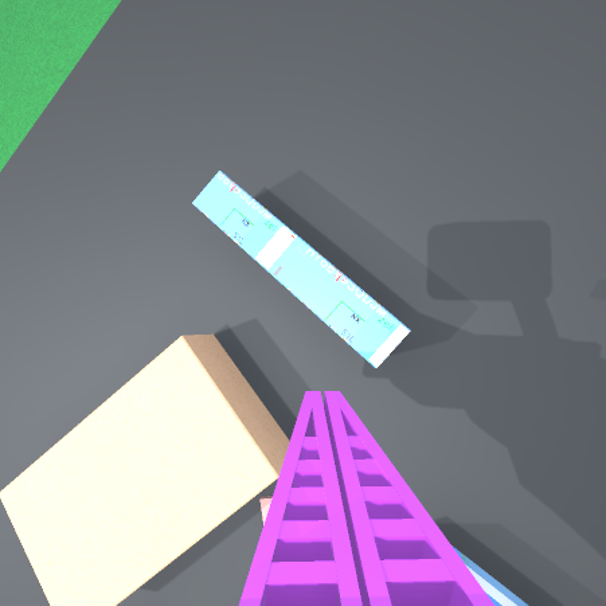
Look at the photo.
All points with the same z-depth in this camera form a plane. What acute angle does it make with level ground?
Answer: 11°
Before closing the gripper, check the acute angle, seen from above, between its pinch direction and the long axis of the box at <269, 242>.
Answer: 42°
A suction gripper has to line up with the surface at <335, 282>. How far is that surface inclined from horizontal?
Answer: 0°
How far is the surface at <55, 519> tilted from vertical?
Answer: 90°
